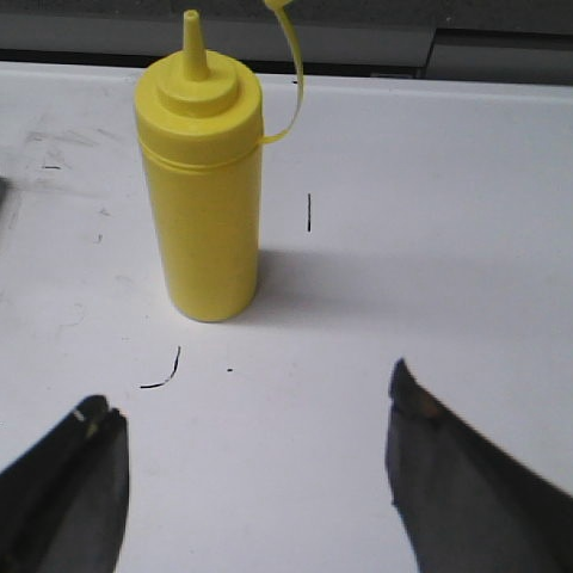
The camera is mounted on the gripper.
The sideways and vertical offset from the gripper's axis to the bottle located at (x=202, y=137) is 22 millimetres to the left and 35 millimetres up.
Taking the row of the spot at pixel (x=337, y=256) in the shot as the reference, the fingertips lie below it.
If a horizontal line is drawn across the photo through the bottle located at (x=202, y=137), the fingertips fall below it.
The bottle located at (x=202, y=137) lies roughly 172 millimetres from the fingertips.
